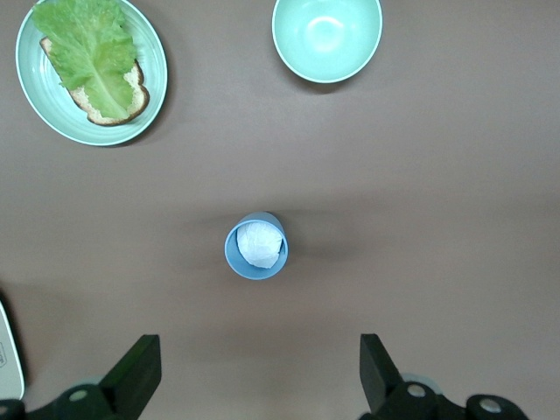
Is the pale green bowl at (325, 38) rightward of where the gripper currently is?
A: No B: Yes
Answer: B: Yes
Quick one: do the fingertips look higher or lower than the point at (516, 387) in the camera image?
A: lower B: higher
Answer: B: higher
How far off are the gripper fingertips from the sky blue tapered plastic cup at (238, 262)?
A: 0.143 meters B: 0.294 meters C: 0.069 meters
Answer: B: 0.294 meters
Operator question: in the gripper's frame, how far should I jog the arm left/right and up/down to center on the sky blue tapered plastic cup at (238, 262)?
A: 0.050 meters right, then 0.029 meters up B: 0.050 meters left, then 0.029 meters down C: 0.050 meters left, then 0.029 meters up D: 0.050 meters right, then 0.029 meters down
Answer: B: 0.050 meters left, then 0.029 meters down
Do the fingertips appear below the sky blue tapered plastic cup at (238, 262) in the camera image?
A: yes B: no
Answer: A: yes
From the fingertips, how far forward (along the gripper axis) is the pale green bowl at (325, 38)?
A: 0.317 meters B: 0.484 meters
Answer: A: 0.317 meters
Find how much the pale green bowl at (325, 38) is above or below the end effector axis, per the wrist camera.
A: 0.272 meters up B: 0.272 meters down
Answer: A: 0.272 meters up
